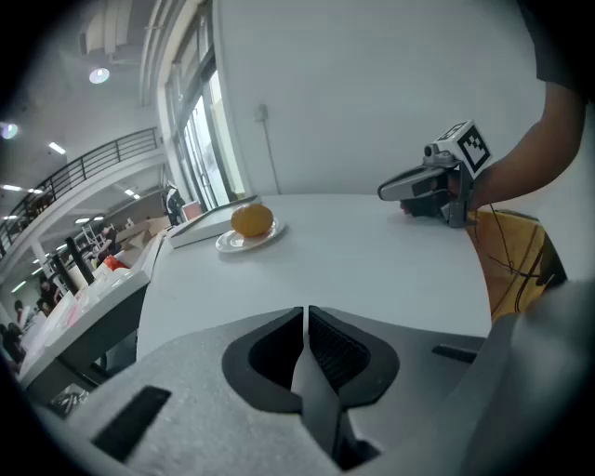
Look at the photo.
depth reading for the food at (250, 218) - 10 in.
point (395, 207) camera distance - 11 in.
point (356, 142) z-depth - 19 in.
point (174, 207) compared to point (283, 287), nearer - Point (283, 287).
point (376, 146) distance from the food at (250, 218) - 21 in.
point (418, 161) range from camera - 15 in.
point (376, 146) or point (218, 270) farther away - Point (376, 146).
